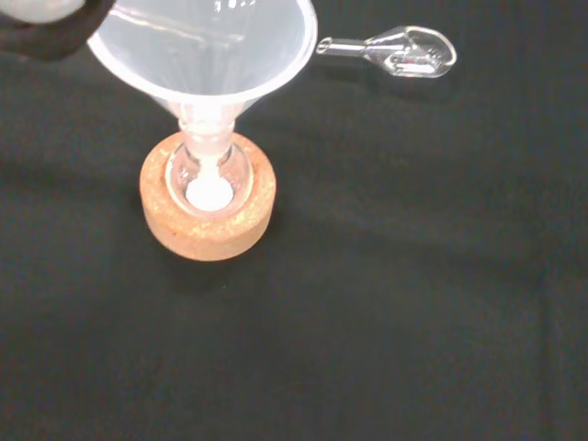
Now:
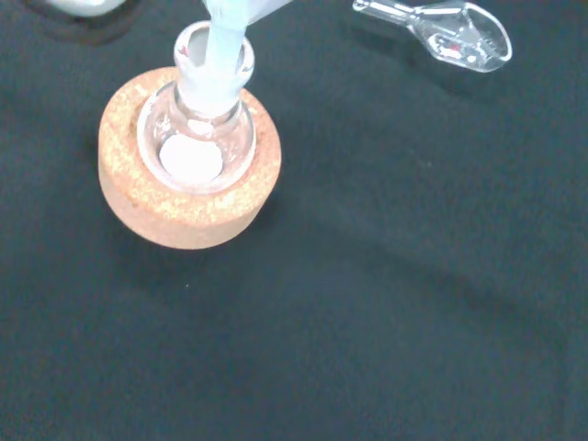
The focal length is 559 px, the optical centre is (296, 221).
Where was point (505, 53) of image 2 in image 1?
[450, 58]
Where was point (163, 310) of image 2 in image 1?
[209, 309]
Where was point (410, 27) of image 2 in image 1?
[366, 56]
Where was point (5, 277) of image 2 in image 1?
[92, 305]
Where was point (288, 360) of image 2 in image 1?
[311, 331]
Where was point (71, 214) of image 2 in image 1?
[130, 252]
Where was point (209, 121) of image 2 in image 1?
[215, 164]
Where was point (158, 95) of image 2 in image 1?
[176, 153]
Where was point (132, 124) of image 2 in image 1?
[162, 177]
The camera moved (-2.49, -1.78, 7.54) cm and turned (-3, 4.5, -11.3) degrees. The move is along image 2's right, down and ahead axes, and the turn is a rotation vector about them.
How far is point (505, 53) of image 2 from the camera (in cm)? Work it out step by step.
Same point in image 1: (450, 58)
Lens distortion: small
With the camera's turn undone = (450, 58) rotated by (3, -4.5, 11.3) degrees = (437, 59)
Parallax in x = 437 - 505 = -68 px
Pixels from centre = 437 - 296 = 141 px
Depth = (focal length × move right - pixels from centre × move ahead) / parallax = (559 × (-2.49) - 141 × 7.54) / (-68) = (-1391.91 - 1063.14) / (-68) = -2455.05 / (-68) = 36.1 cm
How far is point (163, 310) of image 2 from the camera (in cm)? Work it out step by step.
Same point in image 1: (209, 309)
Lens distortion: small
With the camera's turn undone = (209, 309) rotated by (3, -4.5, 11.3) degrees = (151, 257)
Parallax in y = 257 - 310 = -53 px
Pixels from centre = 257 - 221 = 36 px
Depth = (focal length × move down - pixels from centre × move ahead) / parallax = (559 × (-1.78) - 36 × 7.54) / (-53) = (-995.02 - 271.44) / (-53) = -1266.46 / (-53) = 23.9 cm
